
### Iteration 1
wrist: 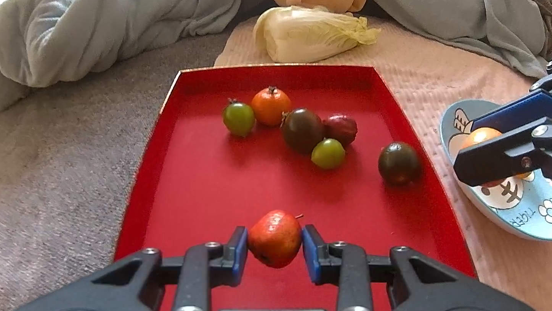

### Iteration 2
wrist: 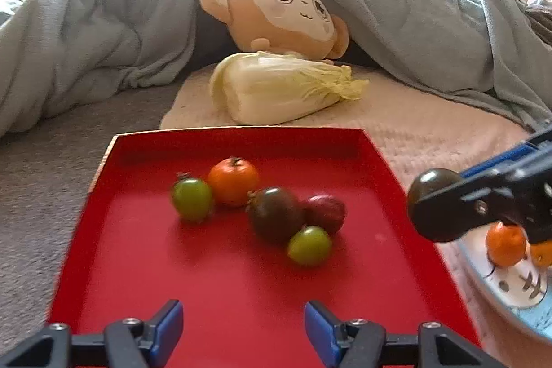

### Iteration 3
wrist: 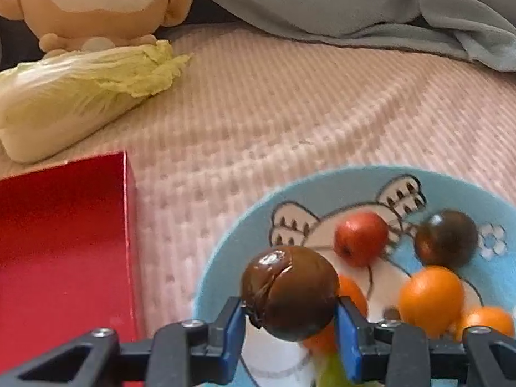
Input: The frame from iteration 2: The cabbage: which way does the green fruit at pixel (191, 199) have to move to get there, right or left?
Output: Right
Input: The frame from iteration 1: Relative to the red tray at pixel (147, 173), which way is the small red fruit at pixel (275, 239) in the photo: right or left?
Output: Right
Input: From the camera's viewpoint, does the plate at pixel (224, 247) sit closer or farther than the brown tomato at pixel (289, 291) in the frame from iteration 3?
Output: Farther
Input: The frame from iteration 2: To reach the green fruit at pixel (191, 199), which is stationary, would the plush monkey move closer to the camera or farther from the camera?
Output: Closer
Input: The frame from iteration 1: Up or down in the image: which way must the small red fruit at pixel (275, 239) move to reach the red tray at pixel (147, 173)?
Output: Up
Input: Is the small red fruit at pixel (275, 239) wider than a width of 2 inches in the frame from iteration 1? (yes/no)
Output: No
